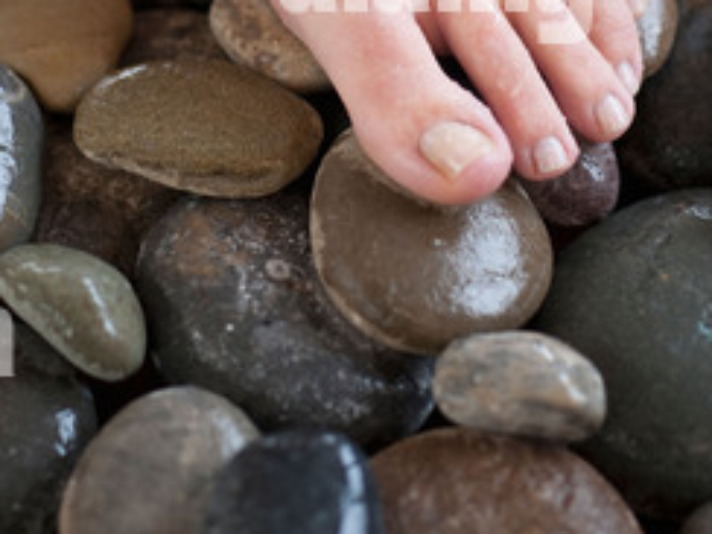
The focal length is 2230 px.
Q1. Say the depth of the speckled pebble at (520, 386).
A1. 531 millimetres

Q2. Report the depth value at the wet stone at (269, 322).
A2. 567 millimetres

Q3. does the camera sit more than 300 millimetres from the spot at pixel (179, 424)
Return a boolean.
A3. True

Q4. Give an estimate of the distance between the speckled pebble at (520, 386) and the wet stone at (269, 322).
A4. 73 millimetres

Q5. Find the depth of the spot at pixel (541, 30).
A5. 613 millimetres

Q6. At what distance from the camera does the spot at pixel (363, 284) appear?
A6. 559 millimetres

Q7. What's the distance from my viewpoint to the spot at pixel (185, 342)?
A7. 567 millimetres

